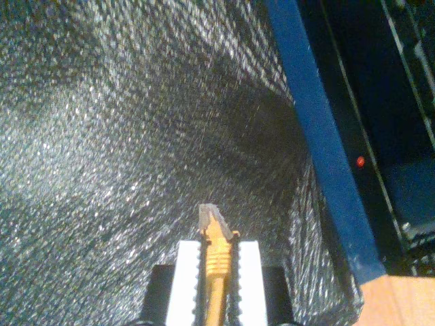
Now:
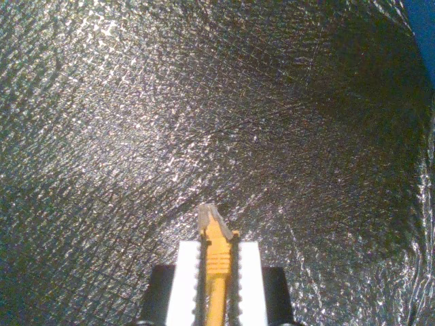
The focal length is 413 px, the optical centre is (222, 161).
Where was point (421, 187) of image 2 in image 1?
[292, 231]
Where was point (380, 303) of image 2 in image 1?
out of view
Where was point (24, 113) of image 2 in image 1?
out of view
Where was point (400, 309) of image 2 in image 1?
out of view
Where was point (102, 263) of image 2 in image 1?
[8, 302]
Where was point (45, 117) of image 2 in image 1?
out of view
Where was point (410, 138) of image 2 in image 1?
[286, 190]
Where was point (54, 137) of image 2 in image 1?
out of view
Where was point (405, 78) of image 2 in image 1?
[285, 139]
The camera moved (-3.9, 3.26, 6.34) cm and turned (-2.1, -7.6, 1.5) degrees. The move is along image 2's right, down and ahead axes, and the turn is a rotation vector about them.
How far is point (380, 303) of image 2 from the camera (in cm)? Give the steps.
Same point in image 1: out of view, so can't triangulate
Estimated depth ≈ 33.9 cm
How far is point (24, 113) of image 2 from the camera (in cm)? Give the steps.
Same point in image 1: out of view, so can't triangulate
Estimated depth ≈ 29.5 cm
